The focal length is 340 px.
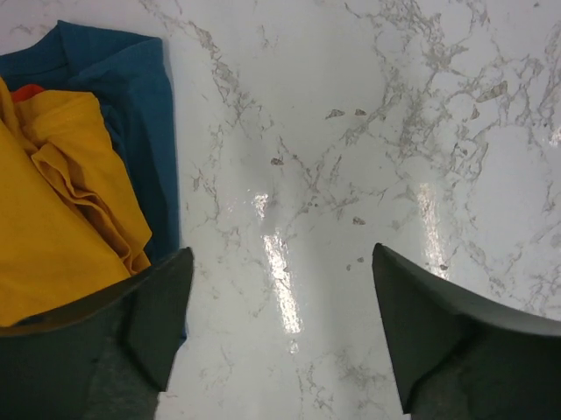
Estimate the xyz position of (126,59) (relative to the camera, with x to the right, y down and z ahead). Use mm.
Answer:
(-122, -117, 262)

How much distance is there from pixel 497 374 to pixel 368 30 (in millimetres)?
275

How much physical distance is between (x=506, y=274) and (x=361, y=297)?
12.3 cm

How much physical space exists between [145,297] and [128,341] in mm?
14

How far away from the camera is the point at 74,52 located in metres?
0.276

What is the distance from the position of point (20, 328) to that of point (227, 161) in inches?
9.35

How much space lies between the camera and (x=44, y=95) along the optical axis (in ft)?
0.760

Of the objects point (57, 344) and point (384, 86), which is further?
point (384, 86)

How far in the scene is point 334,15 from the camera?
0.273 m

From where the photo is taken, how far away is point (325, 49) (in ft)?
0.907

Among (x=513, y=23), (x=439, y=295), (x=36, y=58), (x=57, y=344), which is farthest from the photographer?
(x=36, y=58)

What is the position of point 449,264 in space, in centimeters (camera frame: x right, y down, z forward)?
(13.9, 4.5, 28.9)

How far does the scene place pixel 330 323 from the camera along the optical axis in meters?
0.303

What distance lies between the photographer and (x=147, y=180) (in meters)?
0.291

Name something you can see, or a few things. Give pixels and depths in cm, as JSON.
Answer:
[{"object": "dark blue t-shirt", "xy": [132, 97], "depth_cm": 27.2}, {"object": "orange t-shirt", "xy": [61, 220], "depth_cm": 21.9}]

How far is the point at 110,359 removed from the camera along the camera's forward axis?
0.260 feet

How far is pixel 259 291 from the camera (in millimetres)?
304

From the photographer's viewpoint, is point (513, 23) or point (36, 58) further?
point (36, 58)
